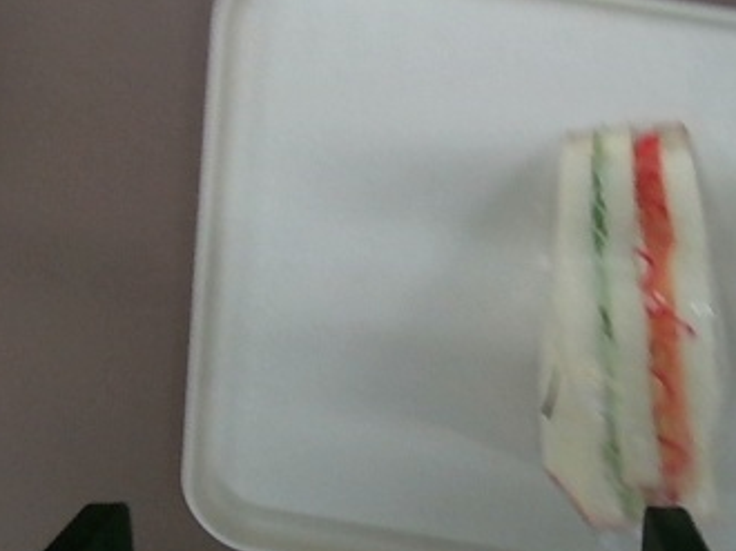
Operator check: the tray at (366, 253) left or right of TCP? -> left
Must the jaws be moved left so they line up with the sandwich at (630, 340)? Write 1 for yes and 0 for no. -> 0
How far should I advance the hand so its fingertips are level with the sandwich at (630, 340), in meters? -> 0.122 meters
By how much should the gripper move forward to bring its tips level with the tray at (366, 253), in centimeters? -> 20.1 centimeters
